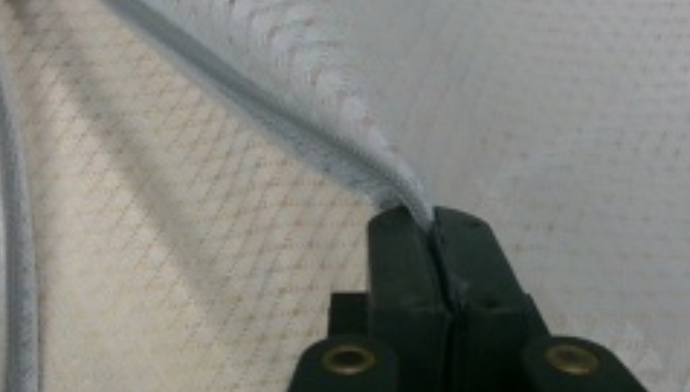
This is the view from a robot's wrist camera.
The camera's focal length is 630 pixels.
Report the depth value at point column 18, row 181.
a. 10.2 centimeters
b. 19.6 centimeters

b

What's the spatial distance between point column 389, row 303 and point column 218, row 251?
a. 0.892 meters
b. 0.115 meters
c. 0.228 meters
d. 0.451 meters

b

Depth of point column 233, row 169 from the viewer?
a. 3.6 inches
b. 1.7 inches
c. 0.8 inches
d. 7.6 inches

d

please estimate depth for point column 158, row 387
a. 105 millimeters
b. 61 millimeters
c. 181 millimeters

c

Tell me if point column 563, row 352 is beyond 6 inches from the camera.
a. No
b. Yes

a

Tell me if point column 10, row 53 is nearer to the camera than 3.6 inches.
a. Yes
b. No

b

